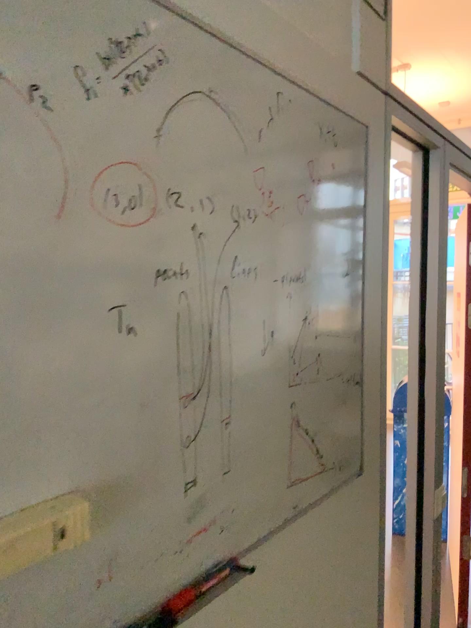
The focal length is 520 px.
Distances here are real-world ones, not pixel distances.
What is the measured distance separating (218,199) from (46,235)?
0.91 feet

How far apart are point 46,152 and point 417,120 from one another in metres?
1.24

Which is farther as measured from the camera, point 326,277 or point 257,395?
point 326,277

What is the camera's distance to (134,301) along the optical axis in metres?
0.61

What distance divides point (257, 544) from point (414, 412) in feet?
3.16

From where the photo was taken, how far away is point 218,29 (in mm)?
720

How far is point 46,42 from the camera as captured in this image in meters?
0.51

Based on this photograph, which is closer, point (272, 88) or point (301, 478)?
point (272, 88)

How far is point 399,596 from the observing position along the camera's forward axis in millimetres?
1684

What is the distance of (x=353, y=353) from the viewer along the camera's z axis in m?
1.09

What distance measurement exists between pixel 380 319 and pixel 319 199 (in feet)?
1.29

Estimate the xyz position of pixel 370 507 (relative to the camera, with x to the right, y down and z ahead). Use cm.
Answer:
(32, 47, 122)

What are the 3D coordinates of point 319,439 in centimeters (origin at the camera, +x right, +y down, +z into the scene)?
(16, 25, 99)

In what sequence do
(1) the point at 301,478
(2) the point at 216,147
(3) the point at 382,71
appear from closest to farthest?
(2) the point at 216,147, (1) the point at 301,478, (3) the point at 382,71

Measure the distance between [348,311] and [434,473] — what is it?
86 centimetres

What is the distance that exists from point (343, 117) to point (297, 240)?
1.05ft

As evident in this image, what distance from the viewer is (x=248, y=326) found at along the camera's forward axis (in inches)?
31.1

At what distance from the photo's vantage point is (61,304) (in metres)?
0.53

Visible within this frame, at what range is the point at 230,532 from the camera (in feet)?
2.54

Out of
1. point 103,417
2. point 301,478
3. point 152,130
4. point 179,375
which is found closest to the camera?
point 103,417

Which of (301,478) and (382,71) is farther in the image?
(382,71)

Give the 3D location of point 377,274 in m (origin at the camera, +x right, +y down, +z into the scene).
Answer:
(0.33, -0.07, 1.21)

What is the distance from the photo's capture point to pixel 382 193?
46.4 inches
